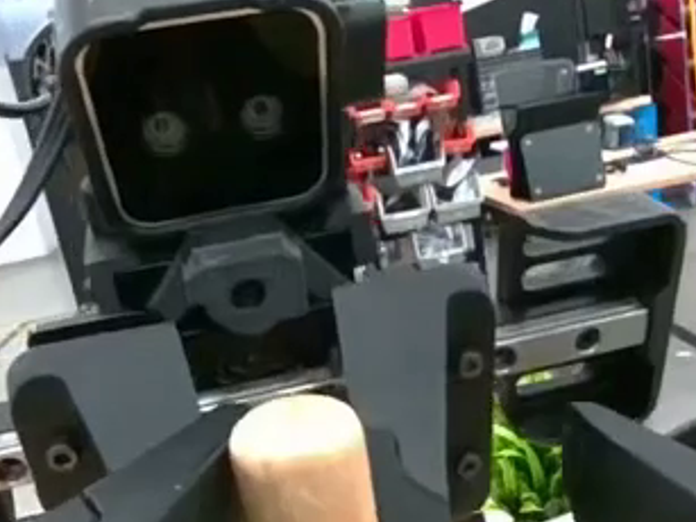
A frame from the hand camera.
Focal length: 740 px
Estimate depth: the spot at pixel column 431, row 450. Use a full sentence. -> In this image, the depth of the spot at pixel column 431, row 450 is roughly 12.4 cm.
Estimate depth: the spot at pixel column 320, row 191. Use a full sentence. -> In this image, the depth of the spot at pixel column 320, row 191 is roughly 15.8 cm.
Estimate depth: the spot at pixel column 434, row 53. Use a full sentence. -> In this image, the depth of the spot at pixel column 434, row 53 is roughly 215.4 cm.
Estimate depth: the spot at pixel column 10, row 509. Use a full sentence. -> In this image, the depth of the spot at pixel column 10, row 509 is roughly 14.4 cm.
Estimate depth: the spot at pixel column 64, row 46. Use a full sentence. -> In this image, the depth of the spot at pixel column 64, row 46 is roughly 11.6 cm.
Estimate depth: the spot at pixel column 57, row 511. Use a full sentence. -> In this image, the depth of the spot at pixel column 57, row 511 is roughly 6.9 cm.
